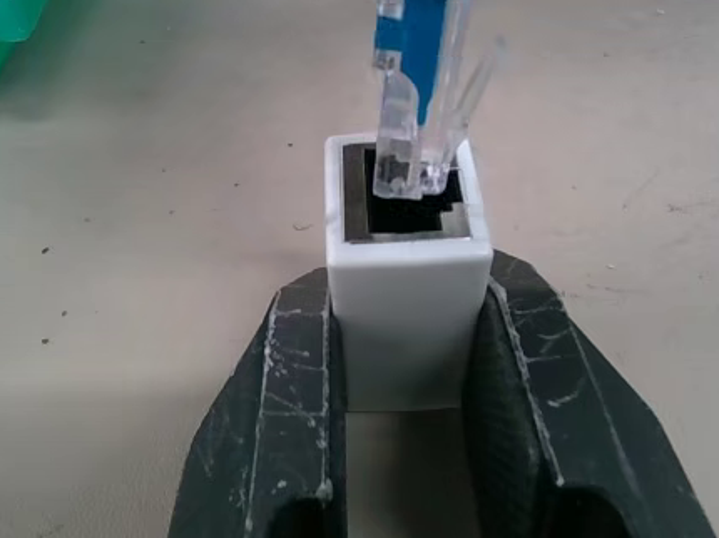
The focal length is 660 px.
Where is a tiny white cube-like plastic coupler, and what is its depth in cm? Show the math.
Position in the image: (408, 261)
Edge pixels: (328, 273), (489, 269)
Apparent size = √((489 − 328)² + (273 − 269)²) = 161 px
Physical size ≈ 1.8 cm
Distance from the camera = focal length × physical size ÷ apparent size = 660 × 1.8 ÷ 161 = 7.4 cm
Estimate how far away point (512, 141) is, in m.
0.12
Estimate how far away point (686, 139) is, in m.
0.12
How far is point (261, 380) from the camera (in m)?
0.07
